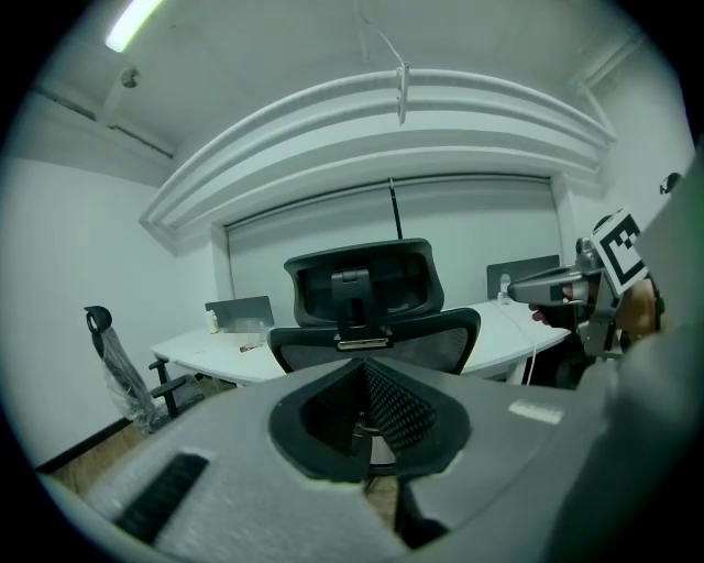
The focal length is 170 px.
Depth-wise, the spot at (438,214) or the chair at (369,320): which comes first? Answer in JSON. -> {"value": "chair at (369,320)"}
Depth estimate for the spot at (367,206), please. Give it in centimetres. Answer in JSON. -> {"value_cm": 125.5}
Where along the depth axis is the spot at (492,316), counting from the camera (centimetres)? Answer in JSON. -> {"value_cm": 72.6}
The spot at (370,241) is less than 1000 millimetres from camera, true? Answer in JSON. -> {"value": false}
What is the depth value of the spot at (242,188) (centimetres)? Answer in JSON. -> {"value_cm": 117.5}
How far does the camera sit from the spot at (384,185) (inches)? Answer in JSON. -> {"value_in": 47.2}
